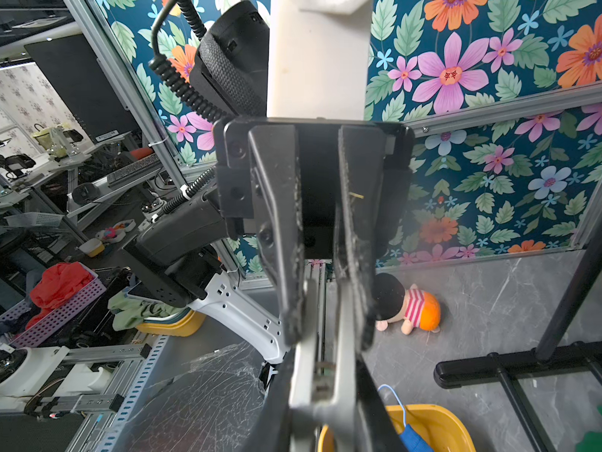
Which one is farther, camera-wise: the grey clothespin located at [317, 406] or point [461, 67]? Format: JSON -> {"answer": "point [461, 67]"}
